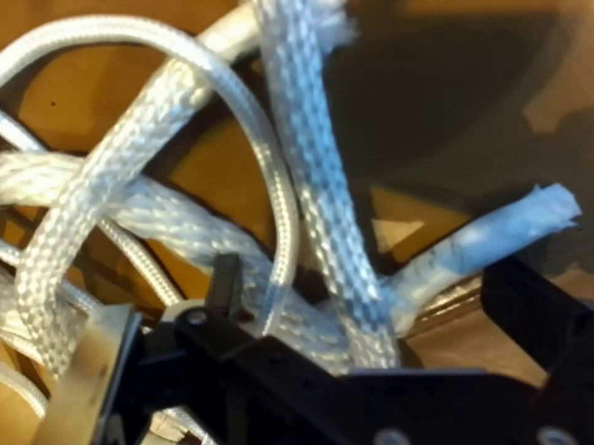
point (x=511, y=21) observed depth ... 12.4 cm
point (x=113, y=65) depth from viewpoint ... 13.9 cm
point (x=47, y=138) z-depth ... 15.1 cm
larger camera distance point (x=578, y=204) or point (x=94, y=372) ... point (x=578, y=204)
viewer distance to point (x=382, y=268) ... 15.9 cm
